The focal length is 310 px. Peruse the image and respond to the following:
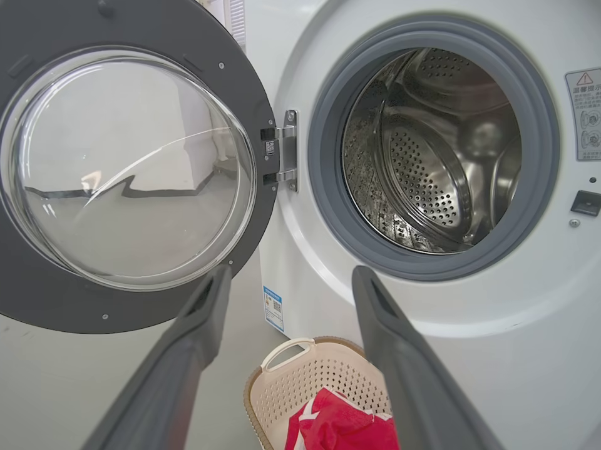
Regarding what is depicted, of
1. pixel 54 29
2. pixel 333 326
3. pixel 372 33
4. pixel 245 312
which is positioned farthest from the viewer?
pixel 245 312

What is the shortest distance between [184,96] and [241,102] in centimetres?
9.7

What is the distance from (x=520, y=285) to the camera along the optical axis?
362 millimetres

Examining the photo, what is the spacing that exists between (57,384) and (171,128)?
60.9 centimetres

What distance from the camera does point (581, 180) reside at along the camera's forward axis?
298 mm

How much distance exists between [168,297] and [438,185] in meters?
0.63

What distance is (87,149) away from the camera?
0.33 meters

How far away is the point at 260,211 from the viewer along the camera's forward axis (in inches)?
20.74

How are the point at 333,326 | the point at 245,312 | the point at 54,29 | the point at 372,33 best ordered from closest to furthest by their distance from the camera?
the point at 54,29 < the point at 372,33 < the point at 333,326 < the point at 245,312

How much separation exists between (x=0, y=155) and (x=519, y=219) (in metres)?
0.57

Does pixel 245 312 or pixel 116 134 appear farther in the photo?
pixel 245 312

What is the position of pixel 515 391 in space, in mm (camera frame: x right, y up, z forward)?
(261, -204, 379)

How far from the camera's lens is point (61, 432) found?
1.622 feet

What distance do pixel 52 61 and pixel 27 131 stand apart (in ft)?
0.27

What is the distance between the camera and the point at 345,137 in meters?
0.54

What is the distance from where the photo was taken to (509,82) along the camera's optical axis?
307mm

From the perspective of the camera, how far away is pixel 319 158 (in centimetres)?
51.2

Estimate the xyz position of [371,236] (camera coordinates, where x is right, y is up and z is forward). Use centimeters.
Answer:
(12.4, -2.1, 55.5)

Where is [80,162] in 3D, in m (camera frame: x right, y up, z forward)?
(-0.251, 0.071, 0.326)

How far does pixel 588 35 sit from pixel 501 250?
217mm

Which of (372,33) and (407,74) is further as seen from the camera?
(407,74)

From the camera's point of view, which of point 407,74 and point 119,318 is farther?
point 407,74

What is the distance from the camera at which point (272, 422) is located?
503 mm
